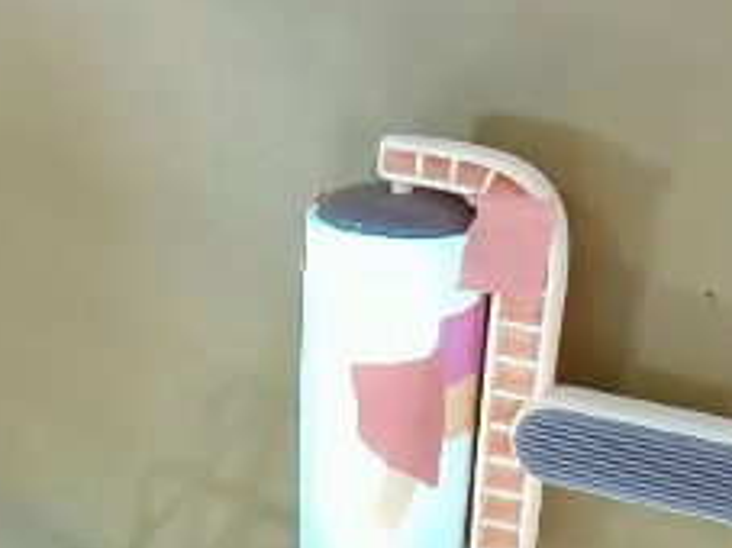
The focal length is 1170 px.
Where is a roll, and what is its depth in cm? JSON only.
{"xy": [391, 320], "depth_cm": 26.5}
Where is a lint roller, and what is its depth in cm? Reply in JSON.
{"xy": [440, 430], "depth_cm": 28.4}
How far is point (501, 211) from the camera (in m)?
0.269
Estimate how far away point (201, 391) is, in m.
0.372
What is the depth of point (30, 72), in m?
0.350
